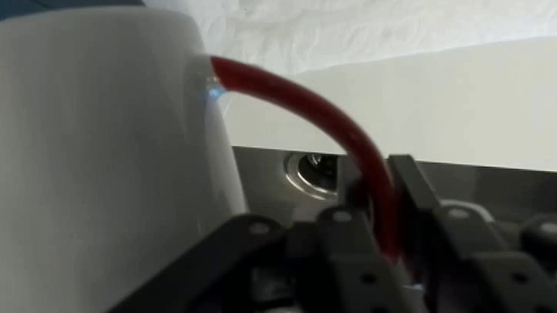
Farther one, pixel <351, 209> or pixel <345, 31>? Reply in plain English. Pixel <345, 31>, I'd say.
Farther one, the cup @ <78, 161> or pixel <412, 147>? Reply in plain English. Pixel <412, 147>, I'd say.
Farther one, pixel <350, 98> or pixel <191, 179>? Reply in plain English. Pixel <350, 98>, I'd say.
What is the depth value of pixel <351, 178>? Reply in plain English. About 150 mm from the camera.
